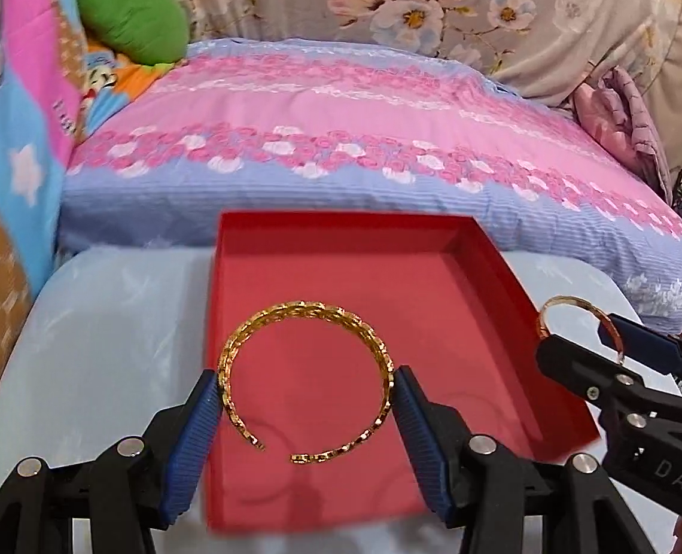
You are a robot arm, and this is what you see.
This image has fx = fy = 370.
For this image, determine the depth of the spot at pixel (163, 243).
About 0.351 metres from the camera.
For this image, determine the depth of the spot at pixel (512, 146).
About 0.595 metres from the camera.
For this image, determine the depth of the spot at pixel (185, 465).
About 0.073 metres from the camera.
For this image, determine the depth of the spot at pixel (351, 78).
About 0.723 metres from the camera.
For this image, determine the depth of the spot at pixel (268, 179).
About 0.360 metres from the camera.
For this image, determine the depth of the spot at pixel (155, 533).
About 0.150 metres from the camera.
